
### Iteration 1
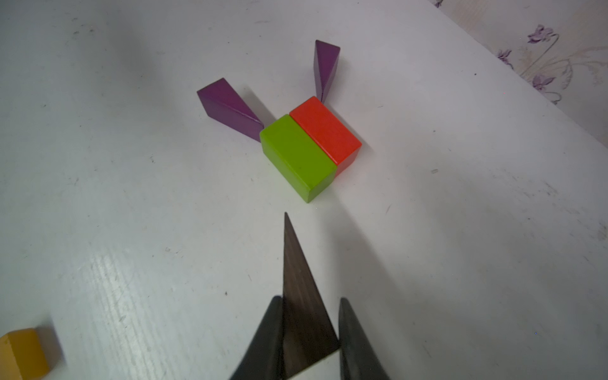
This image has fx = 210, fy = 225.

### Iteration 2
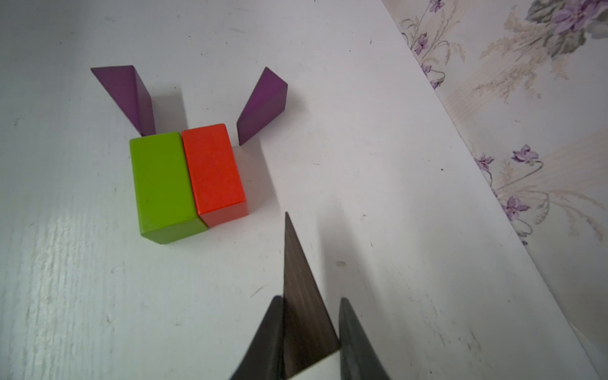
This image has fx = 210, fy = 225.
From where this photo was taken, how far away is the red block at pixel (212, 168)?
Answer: 13.9 cm.
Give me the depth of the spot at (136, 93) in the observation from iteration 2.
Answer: 15.1 cm.
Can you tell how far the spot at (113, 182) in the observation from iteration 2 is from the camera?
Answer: 15.2 cm.
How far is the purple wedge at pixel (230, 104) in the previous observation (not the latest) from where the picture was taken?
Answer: 17.4 cm.
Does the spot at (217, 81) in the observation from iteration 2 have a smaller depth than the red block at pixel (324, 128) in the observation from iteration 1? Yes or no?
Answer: No.
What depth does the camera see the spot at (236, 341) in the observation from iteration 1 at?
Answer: 14.2 cm.
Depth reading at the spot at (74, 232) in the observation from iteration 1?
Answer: 15.8 cm.
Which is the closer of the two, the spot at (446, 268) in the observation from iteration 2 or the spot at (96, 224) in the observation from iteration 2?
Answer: The spot at (96, 224) in the observation from iteration 2.
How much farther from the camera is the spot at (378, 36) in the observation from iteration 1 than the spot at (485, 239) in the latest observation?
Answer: 6.2 cm.
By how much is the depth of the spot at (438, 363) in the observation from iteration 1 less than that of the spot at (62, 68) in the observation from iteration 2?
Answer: 3.0 cm.
